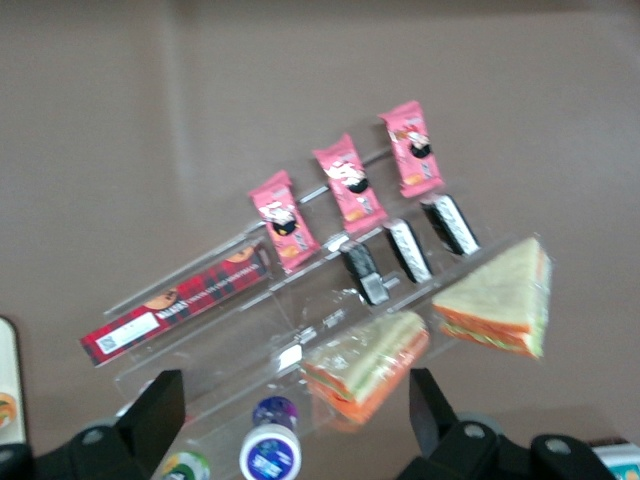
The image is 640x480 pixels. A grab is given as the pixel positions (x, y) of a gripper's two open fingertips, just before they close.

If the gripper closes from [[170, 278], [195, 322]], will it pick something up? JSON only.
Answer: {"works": true}

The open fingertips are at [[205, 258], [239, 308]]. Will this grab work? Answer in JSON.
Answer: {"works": false, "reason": "off_balance"}

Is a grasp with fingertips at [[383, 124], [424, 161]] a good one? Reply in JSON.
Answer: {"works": false, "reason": "too_narrow"}

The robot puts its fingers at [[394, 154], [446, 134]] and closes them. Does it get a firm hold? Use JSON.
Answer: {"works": false, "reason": "finger_hits_object"}

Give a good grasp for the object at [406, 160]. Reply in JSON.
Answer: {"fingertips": [[376, 161], [435, 143]]}

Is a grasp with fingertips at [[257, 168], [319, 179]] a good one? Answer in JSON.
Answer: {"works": false, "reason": "off_balance"}

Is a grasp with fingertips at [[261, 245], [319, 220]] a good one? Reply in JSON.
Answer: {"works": false, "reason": "blocked"}

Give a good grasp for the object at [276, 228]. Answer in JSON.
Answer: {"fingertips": [[251, 212], [314, 220]]}

